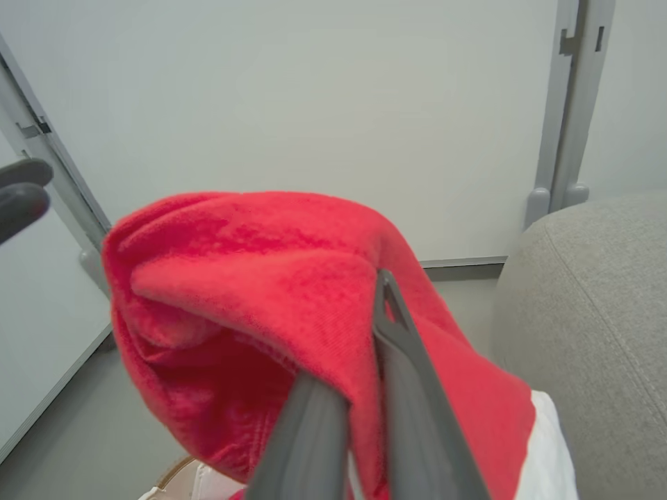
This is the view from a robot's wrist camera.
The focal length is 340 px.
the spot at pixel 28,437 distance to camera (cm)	64.3
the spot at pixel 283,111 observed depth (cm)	59.1
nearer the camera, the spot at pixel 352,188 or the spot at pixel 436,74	spot at pixel 436,74
